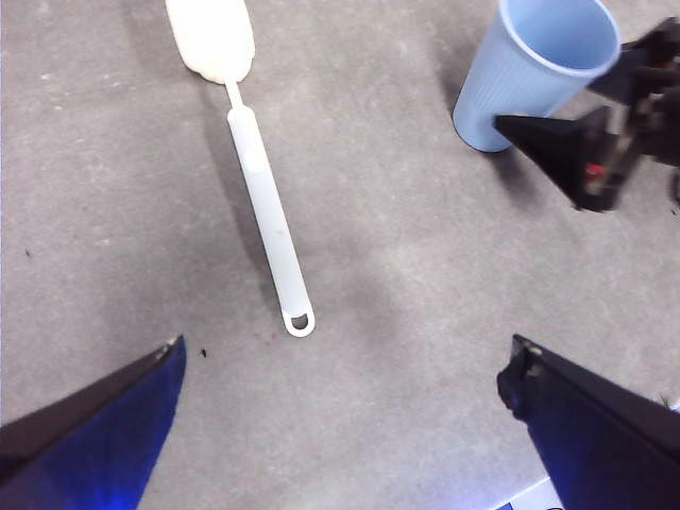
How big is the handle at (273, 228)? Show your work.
Physical size ≈ 16.9 cm
Edge pixels: (238, 104), (304, 336)
Size in pixels = √((304 − 238)² + (336 − 104)²) = 241 px
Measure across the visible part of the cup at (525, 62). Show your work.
Physical size ≈ 7.6 cm
Edge pixels: (493, 19), (559, 106)
Size in pixels = √((559 − 493)² + (106 − 19)²) = 109 px
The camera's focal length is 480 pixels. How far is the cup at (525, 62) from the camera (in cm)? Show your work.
Depth = focal length × physical size ÷ size in pixels = 480 × 7.6 ÷ 109 = 33.5 cm
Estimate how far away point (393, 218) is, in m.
0.354
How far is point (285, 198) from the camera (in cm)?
34.4
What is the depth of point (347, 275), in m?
0.330
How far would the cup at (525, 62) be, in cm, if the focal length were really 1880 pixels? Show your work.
Depth = focal length × physical size ÷ size in pixels = 1880 × 7.6 ÷ 109 = 131.1 cm
